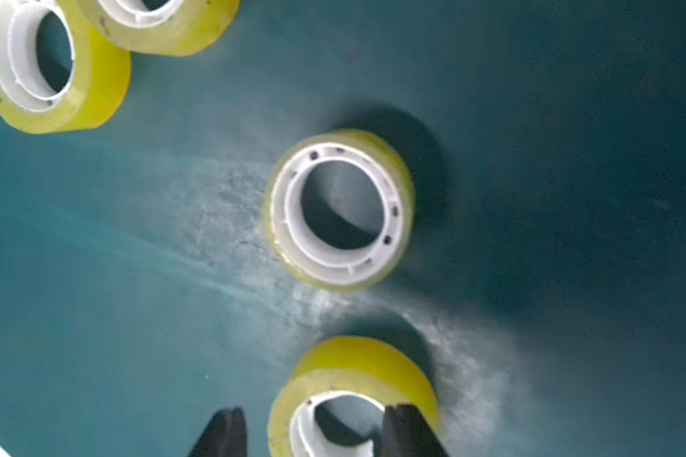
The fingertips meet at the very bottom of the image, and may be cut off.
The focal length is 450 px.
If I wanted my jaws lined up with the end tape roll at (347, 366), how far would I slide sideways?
12mm to the right or so.
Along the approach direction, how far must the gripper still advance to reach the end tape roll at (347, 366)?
About 30mm.
